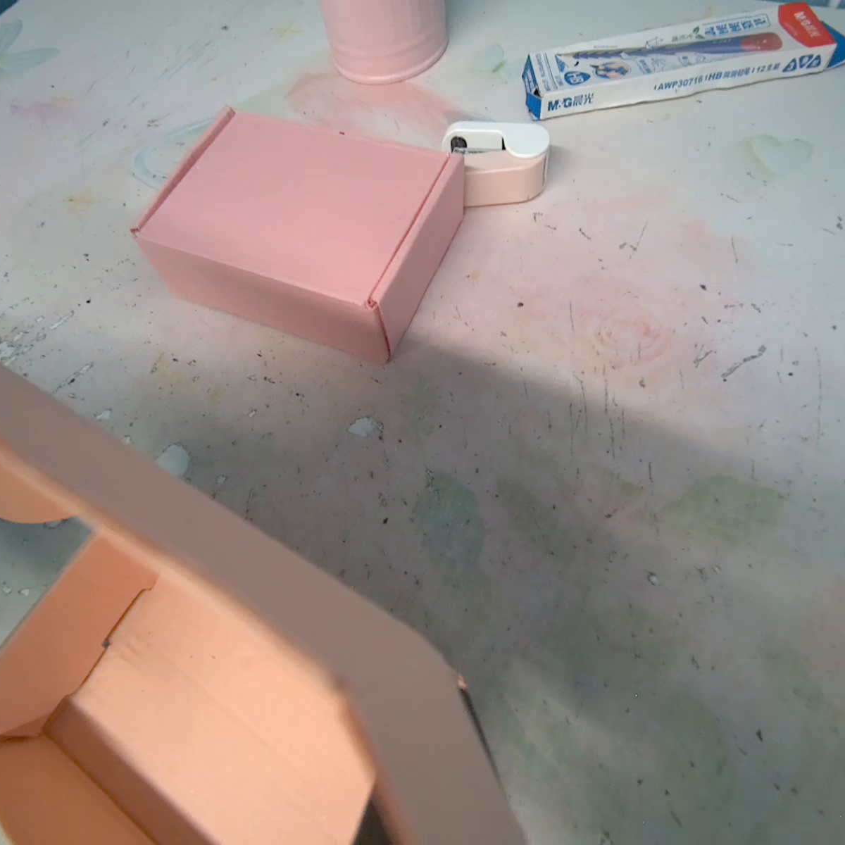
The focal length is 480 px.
The white stapler: nearer than 0.7 meters to the end effector's fingertips? (Y/N) Y
Do you need to move left to be aligned with the pink pencil bucket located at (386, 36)? (Y/N) Y
Could you work out how far sideways the hand must move to line up with the pink paper box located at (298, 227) in m? Tell me briefly. About 0.064 meters left, I think.
What is the depth value of the pink paper box in m? Tell me briefly. Close to 0.246 meters.
